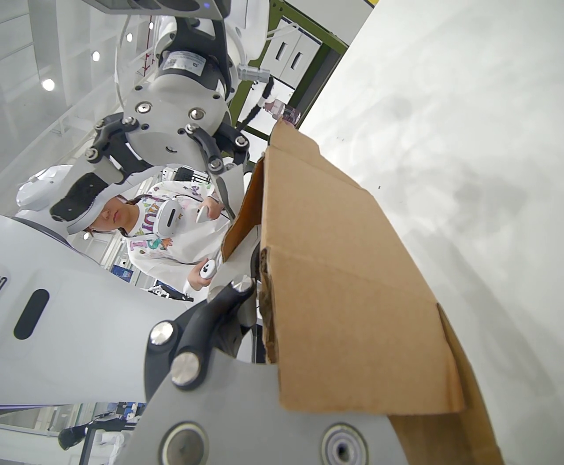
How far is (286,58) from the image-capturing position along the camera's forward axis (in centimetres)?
123.9

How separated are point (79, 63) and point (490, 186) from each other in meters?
6.336

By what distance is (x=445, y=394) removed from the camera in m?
0.065

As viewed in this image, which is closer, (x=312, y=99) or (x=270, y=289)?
(x=270, y=289)

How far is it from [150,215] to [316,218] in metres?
0.895

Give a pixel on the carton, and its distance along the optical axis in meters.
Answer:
[335, 272], 0.076 meters

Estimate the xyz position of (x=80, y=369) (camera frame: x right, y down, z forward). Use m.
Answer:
(-0.312, 0.239, 0.294)

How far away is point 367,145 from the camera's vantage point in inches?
12.82

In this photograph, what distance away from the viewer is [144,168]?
0.168 m

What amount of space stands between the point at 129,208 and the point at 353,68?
86.1cm

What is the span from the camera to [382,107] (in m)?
0.314

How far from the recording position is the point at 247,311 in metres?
0.080

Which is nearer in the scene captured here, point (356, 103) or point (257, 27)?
point (257, 27)

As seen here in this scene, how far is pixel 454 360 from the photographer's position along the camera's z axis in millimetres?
76

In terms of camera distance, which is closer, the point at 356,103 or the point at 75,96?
the point at 356,103

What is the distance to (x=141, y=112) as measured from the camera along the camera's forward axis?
14.5 cm

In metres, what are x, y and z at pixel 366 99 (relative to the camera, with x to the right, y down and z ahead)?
(0.149, -0.204, 0.354)

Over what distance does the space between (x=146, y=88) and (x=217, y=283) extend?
15.6 centimetres
